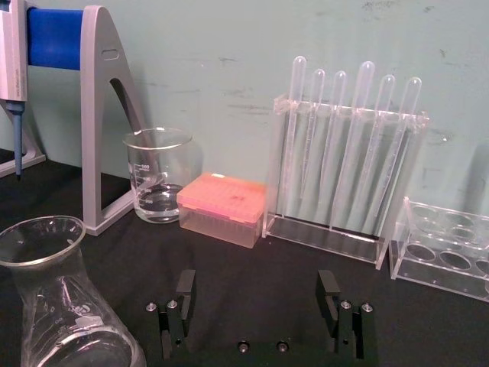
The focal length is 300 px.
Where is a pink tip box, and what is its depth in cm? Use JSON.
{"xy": [221, 206], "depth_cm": 38.7}
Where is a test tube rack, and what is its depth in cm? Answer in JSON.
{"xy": [341, 160], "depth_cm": 39.6}
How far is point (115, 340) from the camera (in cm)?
19.3
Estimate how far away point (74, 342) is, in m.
0.18
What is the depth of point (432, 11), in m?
0.30
